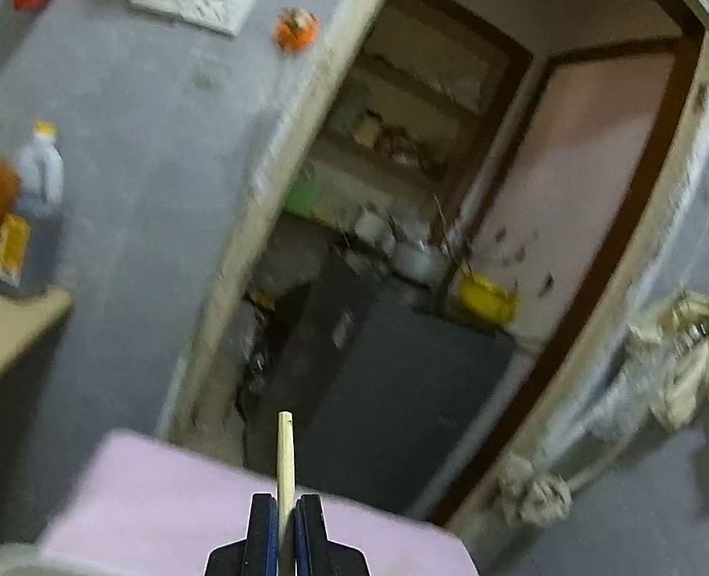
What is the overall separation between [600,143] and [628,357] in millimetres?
844

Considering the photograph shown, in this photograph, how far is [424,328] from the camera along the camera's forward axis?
1195 mm

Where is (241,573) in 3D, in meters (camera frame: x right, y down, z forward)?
(-0.021, 0.055, 0.076)

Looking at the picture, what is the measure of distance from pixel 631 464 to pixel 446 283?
33.82 inches

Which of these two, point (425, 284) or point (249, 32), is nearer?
point (249, 32)

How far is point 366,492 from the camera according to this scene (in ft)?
4.359

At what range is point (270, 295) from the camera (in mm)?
1913

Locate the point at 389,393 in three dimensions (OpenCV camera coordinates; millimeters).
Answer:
(96, 281, 1225)

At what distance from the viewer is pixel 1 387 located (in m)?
0.644

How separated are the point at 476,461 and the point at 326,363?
0.485m

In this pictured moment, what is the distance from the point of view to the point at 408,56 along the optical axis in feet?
6.302

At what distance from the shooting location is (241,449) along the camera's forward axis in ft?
5.532

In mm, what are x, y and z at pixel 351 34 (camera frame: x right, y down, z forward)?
(10, -396, 637)

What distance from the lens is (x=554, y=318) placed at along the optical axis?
1.265 m

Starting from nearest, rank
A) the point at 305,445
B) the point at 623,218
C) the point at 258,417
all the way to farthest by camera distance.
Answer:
1. the point at 623,218
2. the point at 305,445
3. the point at 258,417

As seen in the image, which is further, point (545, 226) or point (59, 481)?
point (545, 226)

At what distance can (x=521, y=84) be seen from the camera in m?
1.897

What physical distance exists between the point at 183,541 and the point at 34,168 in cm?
52.4

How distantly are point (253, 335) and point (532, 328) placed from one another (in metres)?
0.998

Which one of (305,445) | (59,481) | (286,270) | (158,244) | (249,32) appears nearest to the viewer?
(249,32)

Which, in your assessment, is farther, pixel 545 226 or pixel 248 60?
pixel 545 226

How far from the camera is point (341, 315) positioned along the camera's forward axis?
129.6cm

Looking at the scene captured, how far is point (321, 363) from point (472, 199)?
1123mm
